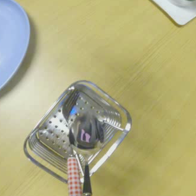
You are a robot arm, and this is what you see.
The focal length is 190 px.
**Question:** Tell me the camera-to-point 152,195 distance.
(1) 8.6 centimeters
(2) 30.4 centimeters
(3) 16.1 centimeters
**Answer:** (2) 30.4 centimeters

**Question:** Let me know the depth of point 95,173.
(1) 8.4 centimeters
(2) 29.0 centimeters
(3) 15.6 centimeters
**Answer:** (2) 29.0 centimeters

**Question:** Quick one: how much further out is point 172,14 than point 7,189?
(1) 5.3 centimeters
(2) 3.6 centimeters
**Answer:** (1) 5.3 centimeters

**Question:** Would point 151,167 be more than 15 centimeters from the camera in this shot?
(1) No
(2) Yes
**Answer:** (2) Yes

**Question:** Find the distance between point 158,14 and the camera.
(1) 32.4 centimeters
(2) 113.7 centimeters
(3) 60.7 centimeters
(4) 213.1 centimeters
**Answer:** (1) 32.4 centimeters

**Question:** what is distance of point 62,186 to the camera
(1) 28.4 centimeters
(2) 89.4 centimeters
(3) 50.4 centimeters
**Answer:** (1) 28.4 centimeters

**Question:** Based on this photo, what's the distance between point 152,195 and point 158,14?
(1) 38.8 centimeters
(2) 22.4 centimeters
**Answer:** (1) 38.8 centimeters

